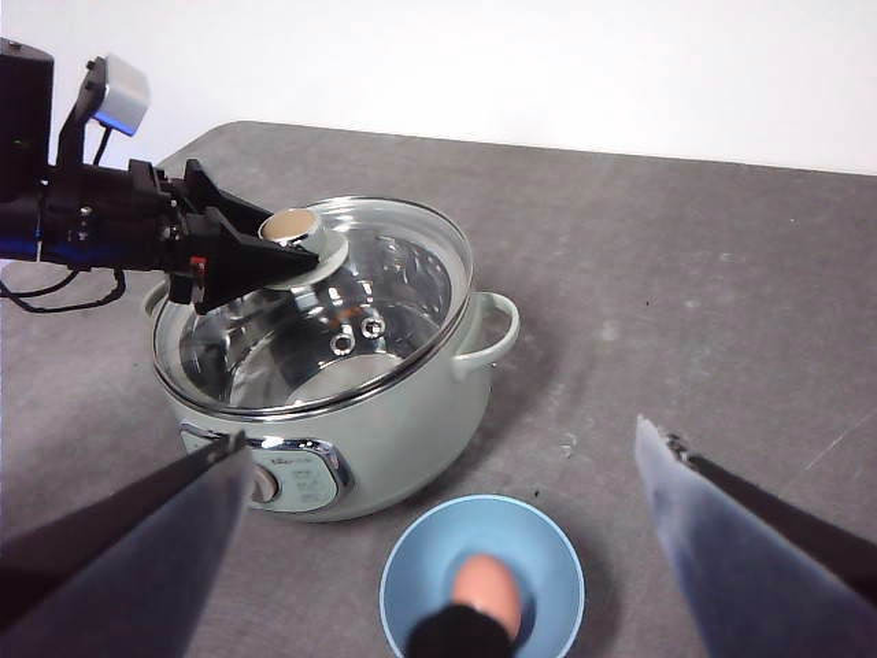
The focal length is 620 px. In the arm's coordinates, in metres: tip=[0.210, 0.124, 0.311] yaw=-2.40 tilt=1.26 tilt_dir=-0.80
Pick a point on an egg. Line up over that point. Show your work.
Egg: at (487, 588)
Going straight down, the gripper lands: below the picture
Error right in the picture: about 0.000 m
Error up in the picture: about 0.104 m
Picture right, in the arm's axes = (cos(yaw), sin(yaw)) = (cos(-2.40), sin(-2.40)) = (-0.737, -0.675)
Picture up, in the arm's axes = (-sin(yaw), cos(yaw)) = (0.675, -0.737)
Move = error right * picture right + error up * picture up = 0.000 * (-0.737, -0.675) + 0.104 * (0.675, -0.737) = (0.070, -0.077) m
Target = tip + move = (0.210, 0.124) + (0.070, -0.077) = (0.280, 0.047) m
Length of the move = sqrt(0.070^2 + (-0.077)^2) = 0.104 m
Lined up before the move (within 0.02 m)? 0.104 >= 0.02, so no
